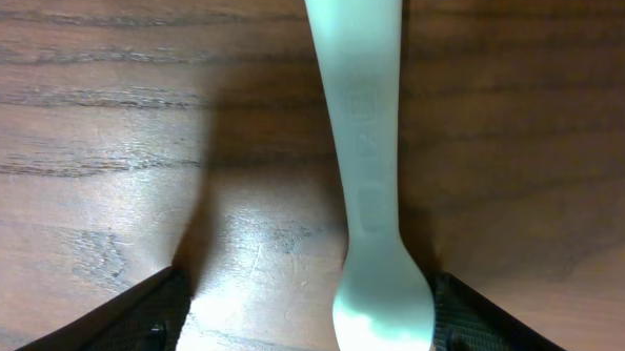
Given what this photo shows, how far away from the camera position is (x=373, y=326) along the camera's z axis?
8.5cm

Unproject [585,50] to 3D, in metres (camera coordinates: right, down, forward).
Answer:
(0.059, -0.027, 0.074)

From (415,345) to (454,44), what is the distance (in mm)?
72

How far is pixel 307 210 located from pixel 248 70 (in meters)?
0.037

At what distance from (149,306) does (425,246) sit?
70 millimetres

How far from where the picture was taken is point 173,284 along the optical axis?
0.090 m

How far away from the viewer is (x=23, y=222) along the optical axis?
0.291 ft

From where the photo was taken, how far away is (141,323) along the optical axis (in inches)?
2.87

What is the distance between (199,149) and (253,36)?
2.9 centimetres

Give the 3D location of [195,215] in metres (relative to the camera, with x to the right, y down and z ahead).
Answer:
(-0.031, 0.011, 0.089)

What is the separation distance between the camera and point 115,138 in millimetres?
80

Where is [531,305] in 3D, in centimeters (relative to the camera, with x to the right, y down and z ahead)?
(6.4, 3.8, 10.1)

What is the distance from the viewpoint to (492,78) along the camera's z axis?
0.250 ft

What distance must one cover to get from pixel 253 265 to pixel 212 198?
0.074 ft

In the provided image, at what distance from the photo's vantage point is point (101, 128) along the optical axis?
8.0cm

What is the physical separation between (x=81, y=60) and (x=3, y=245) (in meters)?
0.059

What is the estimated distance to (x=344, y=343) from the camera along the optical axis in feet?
0.295

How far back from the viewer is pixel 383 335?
0.280 feet
